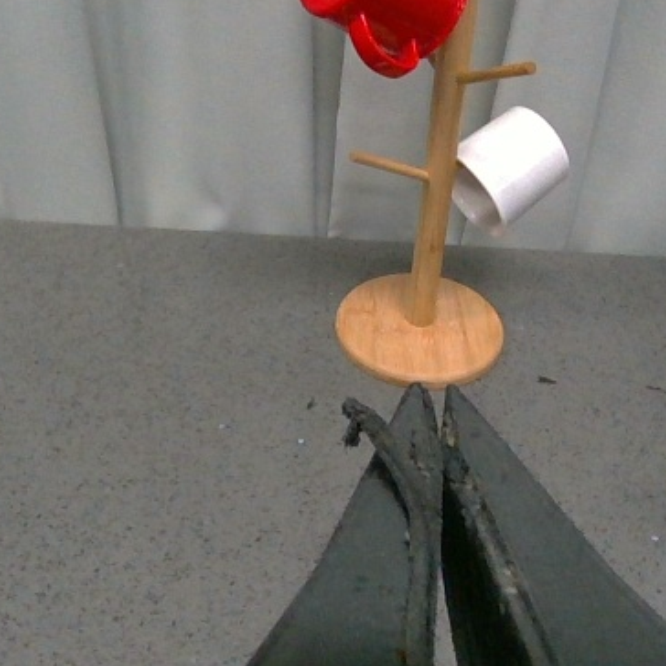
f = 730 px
- If the cup were slid straight up to the top edge of the photo, would it still be in the right half?
- Yes
- In a per-half count of items, which half's total, left or right, does the cup not add to?
- Left
